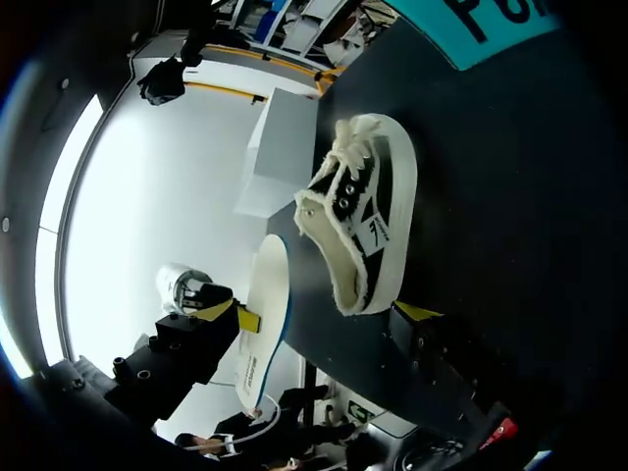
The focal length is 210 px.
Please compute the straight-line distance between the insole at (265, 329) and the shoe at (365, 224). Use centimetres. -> Roughly 15.7cm.
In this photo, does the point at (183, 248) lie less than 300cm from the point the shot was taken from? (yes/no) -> Yes.
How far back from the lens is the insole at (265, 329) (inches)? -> I'd estimate 8.3in.
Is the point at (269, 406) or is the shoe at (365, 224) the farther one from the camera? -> The point at (269, 406).
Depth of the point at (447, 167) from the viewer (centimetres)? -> 17.7cm from the camera.
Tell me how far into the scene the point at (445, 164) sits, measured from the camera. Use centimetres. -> It's 17.9cm away.
